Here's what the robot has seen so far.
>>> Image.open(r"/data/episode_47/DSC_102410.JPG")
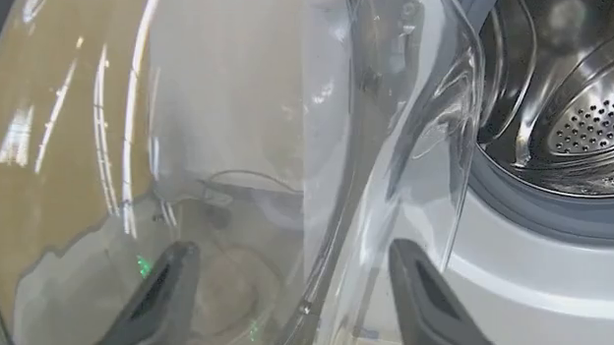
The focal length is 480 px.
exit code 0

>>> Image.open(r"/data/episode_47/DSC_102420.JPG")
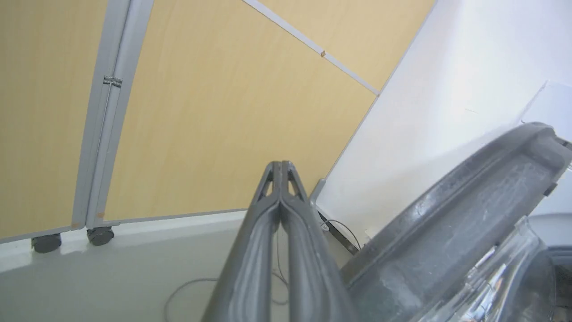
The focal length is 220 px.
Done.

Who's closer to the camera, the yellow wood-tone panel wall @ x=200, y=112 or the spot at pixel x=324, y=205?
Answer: The yellow wood-tone panel wall @ x=200, y=112
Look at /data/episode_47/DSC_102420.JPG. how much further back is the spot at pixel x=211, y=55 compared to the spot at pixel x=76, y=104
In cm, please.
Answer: 11.6 cm
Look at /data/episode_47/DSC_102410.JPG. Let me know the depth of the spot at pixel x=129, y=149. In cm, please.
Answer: 16.2 cm
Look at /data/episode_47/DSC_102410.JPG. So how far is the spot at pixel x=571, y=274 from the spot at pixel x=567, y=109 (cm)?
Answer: 38.8 cm
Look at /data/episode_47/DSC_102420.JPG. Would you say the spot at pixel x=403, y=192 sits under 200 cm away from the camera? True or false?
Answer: True
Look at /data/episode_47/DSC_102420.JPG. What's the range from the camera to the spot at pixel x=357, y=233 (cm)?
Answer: 116.2 cm
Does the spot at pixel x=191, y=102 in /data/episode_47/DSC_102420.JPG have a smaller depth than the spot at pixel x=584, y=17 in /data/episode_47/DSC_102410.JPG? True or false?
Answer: True
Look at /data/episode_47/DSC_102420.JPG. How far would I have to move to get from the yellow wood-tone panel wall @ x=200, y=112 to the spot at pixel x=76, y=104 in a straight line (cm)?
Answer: 26.0 cm
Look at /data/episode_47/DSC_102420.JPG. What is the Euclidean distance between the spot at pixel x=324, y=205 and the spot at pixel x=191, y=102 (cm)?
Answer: 97.9 cm
